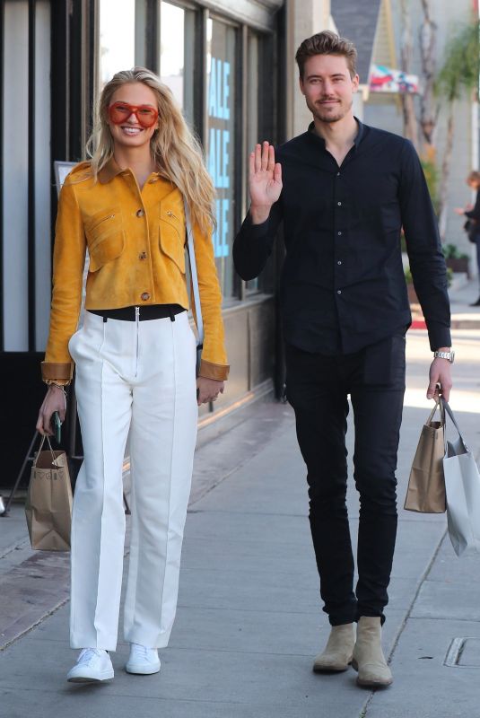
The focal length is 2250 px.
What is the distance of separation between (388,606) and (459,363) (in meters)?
14.6

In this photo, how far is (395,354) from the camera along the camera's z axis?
7190 millimetres

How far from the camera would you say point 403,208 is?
714 cm

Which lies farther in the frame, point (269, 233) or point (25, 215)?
point (25, 215)

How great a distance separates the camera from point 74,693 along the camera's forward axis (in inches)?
280

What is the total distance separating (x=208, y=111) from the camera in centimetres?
1606

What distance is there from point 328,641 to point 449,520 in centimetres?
66

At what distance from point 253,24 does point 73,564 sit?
36.7ft

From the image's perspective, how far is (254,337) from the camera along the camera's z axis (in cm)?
1804

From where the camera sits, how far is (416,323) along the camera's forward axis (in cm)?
3039

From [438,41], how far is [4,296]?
177ft

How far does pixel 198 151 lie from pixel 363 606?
63.0 inches

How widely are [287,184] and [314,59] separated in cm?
41

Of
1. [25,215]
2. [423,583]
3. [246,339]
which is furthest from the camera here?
[246,339]

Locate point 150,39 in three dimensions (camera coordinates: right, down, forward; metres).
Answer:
(-0.55, -1.97, 13.91)

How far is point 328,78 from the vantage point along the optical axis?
6954mm

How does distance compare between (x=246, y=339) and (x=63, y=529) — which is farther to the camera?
(x=246, y=339)

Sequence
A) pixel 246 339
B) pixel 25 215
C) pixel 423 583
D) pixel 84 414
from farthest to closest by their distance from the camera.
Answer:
pixel 246 339 > pixel 25 215 > pixel 423 583 > pixel 84 414

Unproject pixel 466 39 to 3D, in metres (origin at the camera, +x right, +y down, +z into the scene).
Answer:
(6.29, -8.87, 62.72)

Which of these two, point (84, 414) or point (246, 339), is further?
point (246, 339)

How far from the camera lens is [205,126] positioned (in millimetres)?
15758

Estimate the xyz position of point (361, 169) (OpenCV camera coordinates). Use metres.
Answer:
(0.38, -0.60, 7.08)

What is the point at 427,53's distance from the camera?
6398 cm
